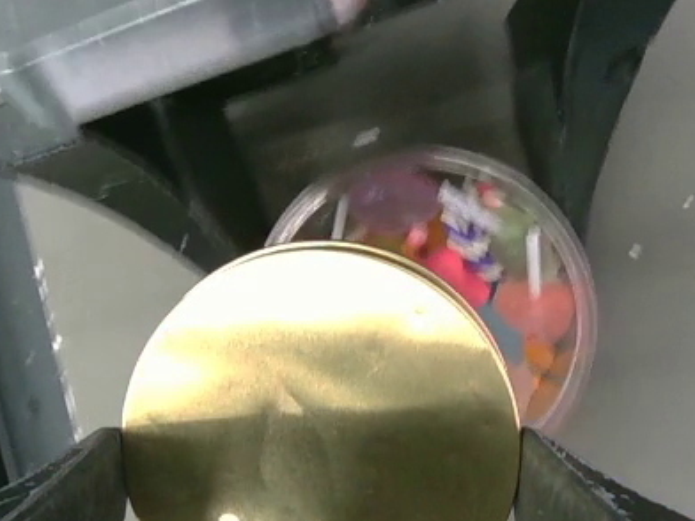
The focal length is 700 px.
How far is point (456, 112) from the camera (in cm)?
21.3
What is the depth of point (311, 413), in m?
0.140
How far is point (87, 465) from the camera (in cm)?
12.1
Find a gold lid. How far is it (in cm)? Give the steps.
Pixel: (307, 367)
Endpoints: (123, 441), (520, 441)
Span in the image = 520 - 123 = 397 px
Actual span ≈ 8.0 cm
Distance = focal length · actual span / span in the image = 700 · 8.0 / 397 = 14.1 cm
